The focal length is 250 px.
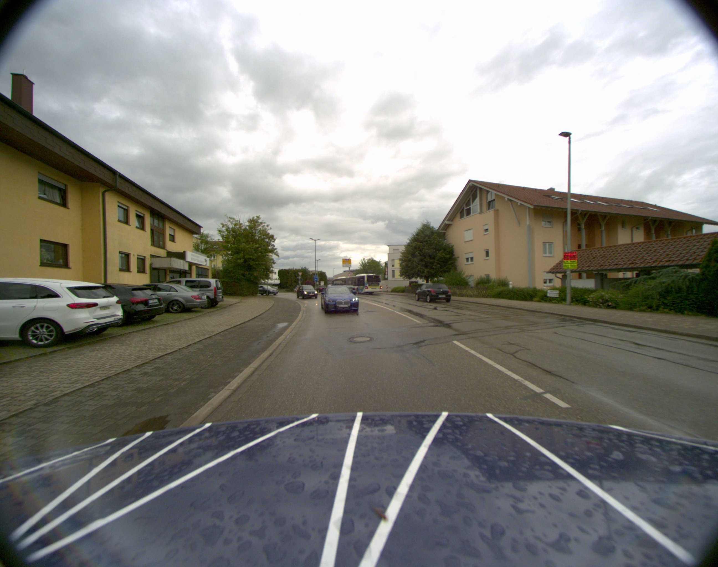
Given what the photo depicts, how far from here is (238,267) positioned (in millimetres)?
30741

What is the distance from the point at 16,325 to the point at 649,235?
50.1 m

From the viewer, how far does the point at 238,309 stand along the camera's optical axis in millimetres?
16226

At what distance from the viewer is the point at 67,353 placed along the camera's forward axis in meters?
5.83

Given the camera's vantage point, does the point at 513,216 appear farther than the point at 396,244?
No

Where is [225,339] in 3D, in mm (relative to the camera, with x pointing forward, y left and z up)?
(7844, 4192, -1635)

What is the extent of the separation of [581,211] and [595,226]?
227 inches

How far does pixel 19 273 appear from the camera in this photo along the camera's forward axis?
382 inches

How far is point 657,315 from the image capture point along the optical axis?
30.8ft

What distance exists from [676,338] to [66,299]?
15.3 meters

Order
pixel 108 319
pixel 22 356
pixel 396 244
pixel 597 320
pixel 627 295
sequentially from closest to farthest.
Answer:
pixel 22 356 → pixel 108 319 → pixel 597 320 → pixel 627 295 → pixel 396 244

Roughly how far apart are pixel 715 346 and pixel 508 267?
21499 millimetres

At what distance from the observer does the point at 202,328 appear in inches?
367

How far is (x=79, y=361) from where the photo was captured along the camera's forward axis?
17.6ft

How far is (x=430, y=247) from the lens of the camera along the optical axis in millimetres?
31171

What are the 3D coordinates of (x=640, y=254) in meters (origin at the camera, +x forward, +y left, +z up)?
(13.21, -14.68, 1.70)

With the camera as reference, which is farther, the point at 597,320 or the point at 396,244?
the point at 396,244

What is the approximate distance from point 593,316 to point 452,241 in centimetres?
2429

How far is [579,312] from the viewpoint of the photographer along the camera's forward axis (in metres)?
11.0

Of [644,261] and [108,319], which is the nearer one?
[108,319]

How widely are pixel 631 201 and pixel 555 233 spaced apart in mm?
22862

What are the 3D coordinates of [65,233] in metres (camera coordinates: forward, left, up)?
(11.66, 13.63, 2.43)

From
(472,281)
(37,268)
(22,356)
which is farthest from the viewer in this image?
(472,281)
